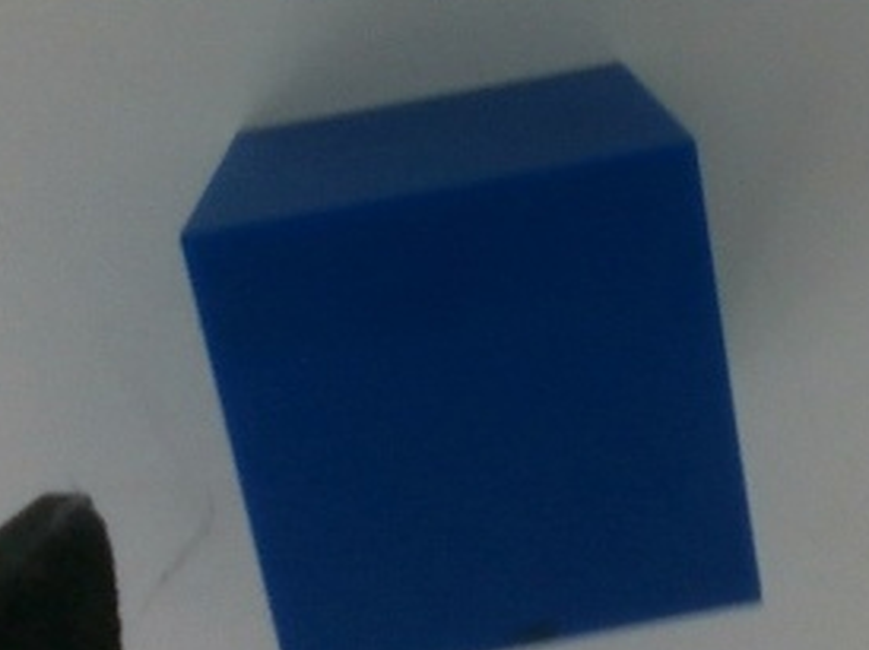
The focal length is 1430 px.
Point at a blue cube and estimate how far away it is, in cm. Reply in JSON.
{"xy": [448, 248], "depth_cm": 13.9}
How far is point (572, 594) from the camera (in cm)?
14.7
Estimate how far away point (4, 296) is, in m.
0.189
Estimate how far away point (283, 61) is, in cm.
18.2
